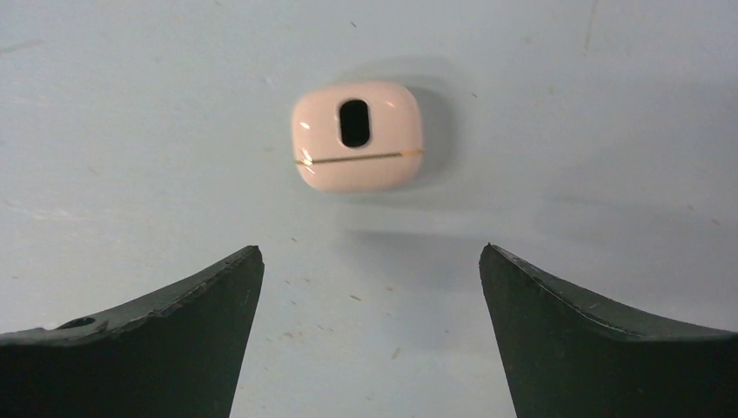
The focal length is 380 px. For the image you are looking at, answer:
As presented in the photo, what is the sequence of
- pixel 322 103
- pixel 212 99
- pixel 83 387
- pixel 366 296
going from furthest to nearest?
pixel 366 296 > pixel 212 99 > pixel 322 103 > pixel 83 387

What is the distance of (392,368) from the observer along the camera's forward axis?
195 millimetres

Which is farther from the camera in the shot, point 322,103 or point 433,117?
point 433,117

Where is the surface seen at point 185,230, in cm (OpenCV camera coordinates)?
(-8.9, 0.9, 17.9)

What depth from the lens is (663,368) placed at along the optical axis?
0.185 feet

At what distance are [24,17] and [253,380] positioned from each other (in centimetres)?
19.6

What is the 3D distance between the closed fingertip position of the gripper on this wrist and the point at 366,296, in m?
0.045

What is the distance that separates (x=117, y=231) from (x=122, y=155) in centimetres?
3.7

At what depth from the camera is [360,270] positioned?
183 mm

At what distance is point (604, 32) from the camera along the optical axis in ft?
0.521

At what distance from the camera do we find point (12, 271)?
0.183 metres

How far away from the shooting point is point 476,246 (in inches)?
7.10

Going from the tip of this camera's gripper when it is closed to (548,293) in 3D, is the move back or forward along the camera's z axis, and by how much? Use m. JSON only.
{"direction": "back", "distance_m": 0.056}

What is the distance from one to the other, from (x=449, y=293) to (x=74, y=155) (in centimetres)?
18.9

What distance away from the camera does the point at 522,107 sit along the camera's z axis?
16.6 cm

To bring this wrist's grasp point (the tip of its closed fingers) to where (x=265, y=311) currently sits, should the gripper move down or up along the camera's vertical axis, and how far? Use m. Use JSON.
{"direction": "down", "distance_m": 0.034}

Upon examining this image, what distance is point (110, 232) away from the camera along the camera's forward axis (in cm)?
17.9

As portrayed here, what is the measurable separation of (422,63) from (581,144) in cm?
8.2

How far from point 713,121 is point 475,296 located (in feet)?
0.436

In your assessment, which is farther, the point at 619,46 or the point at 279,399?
the point at 279,399

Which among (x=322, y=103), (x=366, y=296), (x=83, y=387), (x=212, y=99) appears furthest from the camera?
(x=366, y=296)

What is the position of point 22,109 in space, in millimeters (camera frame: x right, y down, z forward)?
(-157, -45, 166)

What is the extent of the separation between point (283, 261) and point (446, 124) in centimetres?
10.0

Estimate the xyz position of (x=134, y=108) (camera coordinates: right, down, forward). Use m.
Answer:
(-0.107, -0.046, 0.166)

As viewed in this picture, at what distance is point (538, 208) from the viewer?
0.578 feet

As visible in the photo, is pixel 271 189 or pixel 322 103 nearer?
pixel 322 103

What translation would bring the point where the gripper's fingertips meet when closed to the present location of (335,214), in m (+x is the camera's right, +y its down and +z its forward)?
(-0.017, -0.015, 0.027)
